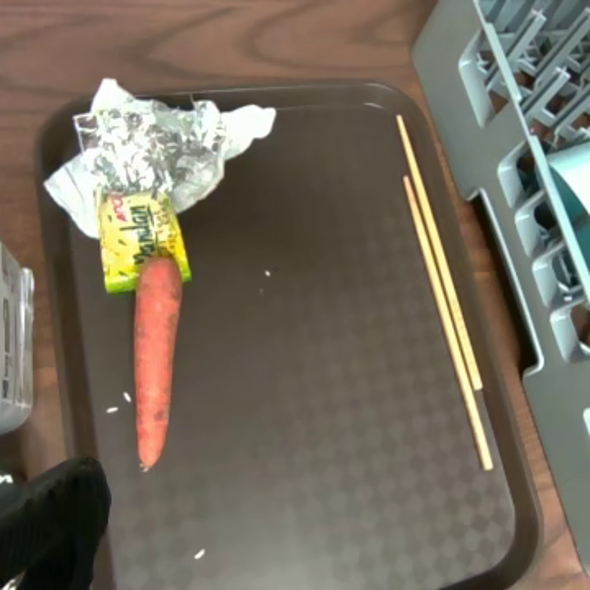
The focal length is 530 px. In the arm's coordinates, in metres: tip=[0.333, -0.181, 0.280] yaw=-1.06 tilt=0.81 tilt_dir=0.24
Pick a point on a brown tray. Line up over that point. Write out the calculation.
Brown tray: pixel (317, 489)
Going straight down, the gripper lands at: (247, 471)
Gap right in the image ≈ 0.047 m
Gap up in the image ≈ -0.012 m
Image right, in the arm's axes = (cos(yaw), sin(yaw)) = (cos(-1.06), sin(-1.06)) = (0.489, -0.872)
Image up, in the arm's axes = (-sin(yaw), cos(yaw)) = (0.872, 0.489)
Move = gap right × image right + gap up × image up = 0.047 × (0.489, -0.872) + (-0.012) × (0.872, 0.489) = (0.013, -0.047) m
Target = tip + move = (0.333, -0.181) + (0.013, -0.047) = (0.346, -0.228) m
Length of the move = √(0.013² + (-0.047)²) = 0.049 m
Lined up before moving (within 0.02 m)? 0.049 ≥ 0.02, so no
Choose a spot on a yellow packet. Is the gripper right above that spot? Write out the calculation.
Yellow packet: pixel (138, 215)
Going straight down, the gripper lands at: (247, 471)
Gap right in the image ≈ -0.086 m
Gap up in the image ≈ 0.167 m
Image right, in the arm's axes = (cos(yaw), sin(yaw)) = (cos(-1.06), sin(-1.06)) = (0.489, -0.872)
Image up, in the arm's axes = (-sin(yaw), cos(yaw)) = (0.872, 0.489)
Move = gap right × image right + gap up × image up = -0.086 × (0.489, -0.872) + 0.167 × (0.872, 0.489) = (0.104, 0.157) m
Target = tip + move = (0.333, -0.181) + (0.104, 0.157) = (0.437, -0.024) m
Length of the move = √(0.104² + 0.157²) = 0.188 m
Lined up (within 0.02 m)? 0.188 ≥ 0.02, so no
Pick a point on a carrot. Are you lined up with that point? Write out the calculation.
Carrot: pixel (159, 289)
Going straight down, the gripper lands at: (247, 471)
Gap right in the image ≈ -0.065 m
Gap up in the image ≈ 0.112 m
Image right, in the arm's axes = (cos(yaw), sin(yaw)) = (cos(-1.06), sin(-1.06)) = (0.489, -0.872)
Image up, in the arm's axes = (-sin(yaw), cos(yaw)) = (0.872, 0.489)
Move = gap right × image right + gap up × image up = -0.065 × (0.489, -0.872) + 0.112 × (0.872, 0.489) = (0.066, 0.111) m
Target = tip + move = (0.333, -0.181) + (0.066, 0.111) = (0.399, -0.070) m
Length of the move = √(0.066² + 0.111²) = 0.129 m
Lined up (within 0.02 m)? 0.129 ≥ 0.02, so no
